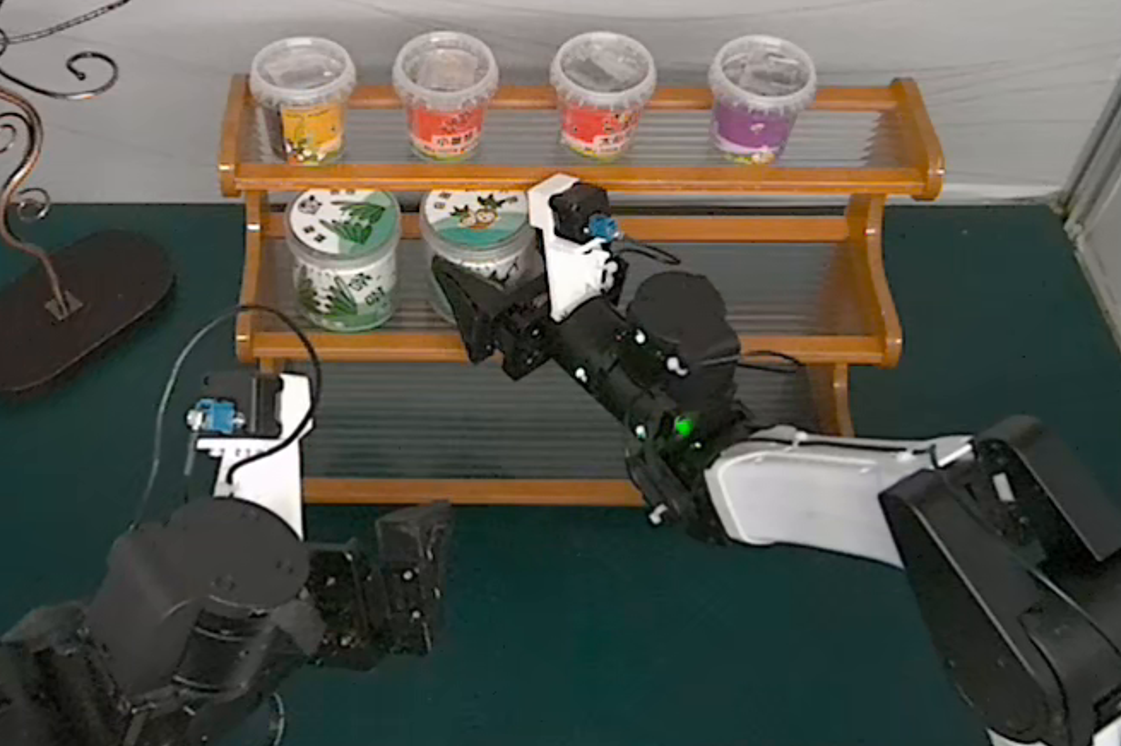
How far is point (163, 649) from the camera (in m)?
0.460
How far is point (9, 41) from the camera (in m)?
0.910
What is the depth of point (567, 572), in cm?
101.2
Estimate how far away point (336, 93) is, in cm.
82.4
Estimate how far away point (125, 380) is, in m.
1.117
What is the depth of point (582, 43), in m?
0.852
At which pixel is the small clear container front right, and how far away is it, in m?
(760, 81), 0.842 m
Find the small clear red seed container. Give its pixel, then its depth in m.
(445, 81), 0.837 m
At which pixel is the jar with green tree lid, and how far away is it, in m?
(344, 238), 0.895 m
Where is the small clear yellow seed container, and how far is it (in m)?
(303, 82), 0.828 m
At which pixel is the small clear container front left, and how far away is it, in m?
(603, 81), 0.839 m
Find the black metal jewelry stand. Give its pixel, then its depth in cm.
(94, 286), 115.6 cm
